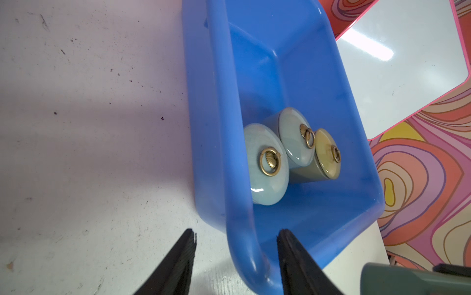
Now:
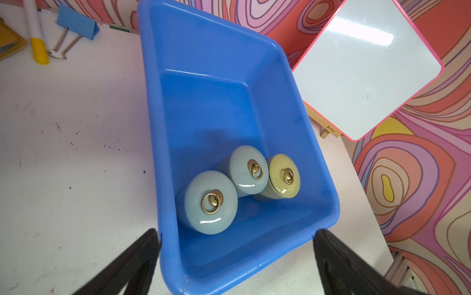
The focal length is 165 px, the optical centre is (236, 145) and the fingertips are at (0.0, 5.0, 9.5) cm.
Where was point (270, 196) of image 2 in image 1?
[307, 176]
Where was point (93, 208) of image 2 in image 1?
[88, 150]
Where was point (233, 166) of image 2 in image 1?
[282, 127]
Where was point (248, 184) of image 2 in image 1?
[296, 153]
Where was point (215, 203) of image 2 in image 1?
[274, 163]
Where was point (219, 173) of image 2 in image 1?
[271, 131]
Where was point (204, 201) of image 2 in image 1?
[261, 158]
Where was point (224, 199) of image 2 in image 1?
[281, 162]
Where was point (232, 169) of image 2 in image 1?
[281, 131]
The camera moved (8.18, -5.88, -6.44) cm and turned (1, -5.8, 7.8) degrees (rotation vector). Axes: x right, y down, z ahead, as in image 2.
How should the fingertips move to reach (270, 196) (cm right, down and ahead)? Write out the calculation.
In image 1: (307, 176)
Lens distortion: small
Without the rotation = (307, 176) rotated by (-1, 5.8, -7.8) degrees = (332, 169)
Parallax in x = 332 − 270 = 62 px
Pixels from centre = 332 − 236 = 96 px
Depth = (focal length × move right − pixels from centre × move ahead) / parallax = (165 × 8.18 − 96 × (-6.44)) / 62 = (1349.7 − (-618.24)) / 62 = 1967.94 / 62 = 31.7 cm
Right of the camera ≈ 6.6 cm
Down from the camera ≈ 9.3 cm
From the fingertips = (right, down, depth) − fingertips = (6.6, 9.3, 31.7) − (0.0, 5.0, 9.5) = (6.6, 4.3, 22.2) cm
Would the fingertips close on that exact spot? no
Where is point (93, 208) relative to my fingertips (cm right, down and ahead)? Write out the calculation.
In image 1: (88, 150)
Lens distortion: small, but non-square pixels can throw off triangulation
Depth ≈ 23.3 cm
Right of the camera ≈ -20.3 cm
Down from the camera ≈ 8.4 cm
From the fingertips = (right, down, depth) − fingertips = (-20.3, 8.4, 23.3) − (0.0, 5.0, 9.5) = (-20.3, 3.4, 13.8) cm
Would the fingertips close on that exact spot? no
